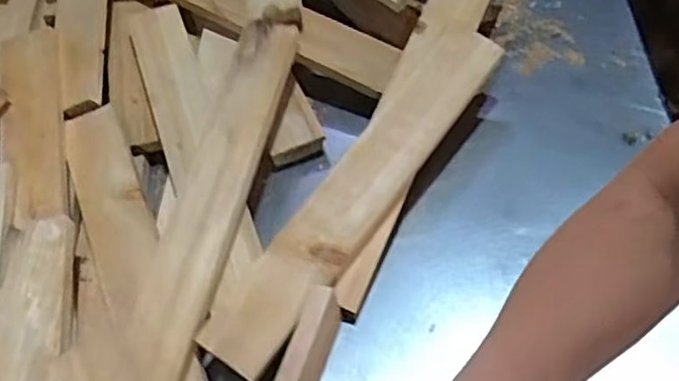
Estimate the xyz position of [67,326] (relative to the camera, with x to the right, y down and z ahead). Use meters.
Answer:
(-0.264, 0.133, 0.653)

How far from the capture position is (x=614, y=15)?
34.57 inches

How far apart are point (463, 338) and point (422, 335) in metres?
0.041

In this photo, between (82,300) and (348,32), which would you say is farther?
(348,32)

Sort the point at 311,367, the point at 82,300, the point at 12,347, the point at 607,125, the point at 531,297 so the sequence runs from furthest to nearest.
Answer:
the point at 607,125, the point at 82,300, the point at 12,347, the point at 311,367, the point at 531,297

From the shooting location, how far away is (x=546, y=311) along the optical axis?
0.406m

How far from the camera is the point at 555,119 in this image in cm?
81.4

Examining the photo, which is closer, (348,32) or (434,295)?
(434,295)

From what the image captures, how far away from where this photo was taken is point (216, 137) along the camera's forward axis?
761 millimetres

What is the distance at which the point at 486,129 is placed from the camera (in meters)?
0.808

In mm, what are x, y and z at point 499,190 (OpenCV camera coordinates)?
(182, 1, 753)

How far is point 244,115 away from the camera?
780 mm

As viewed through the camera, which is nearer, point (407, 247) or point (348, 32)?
point (407, 247)

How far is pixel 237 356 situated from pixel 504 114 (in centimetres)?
43.9

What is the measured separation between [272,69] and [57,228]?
310mm

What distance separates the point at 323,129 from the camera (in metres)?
0.838

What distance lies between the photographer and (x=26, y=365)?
632 mm

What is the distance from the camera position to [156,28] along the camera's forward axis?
0.908 meters

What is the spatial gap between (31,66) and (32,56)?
2.0 cm

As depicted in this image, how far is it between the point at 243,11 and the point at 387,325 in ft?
1.574

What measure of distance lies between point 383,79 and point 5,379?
20.50 inches

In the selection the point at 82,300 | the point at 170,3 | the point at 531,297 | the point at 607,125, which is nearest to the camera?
the point at 531,297

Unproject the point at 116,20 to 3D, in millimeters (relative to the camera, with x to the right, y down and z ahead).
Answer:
(-324, -247, 977)
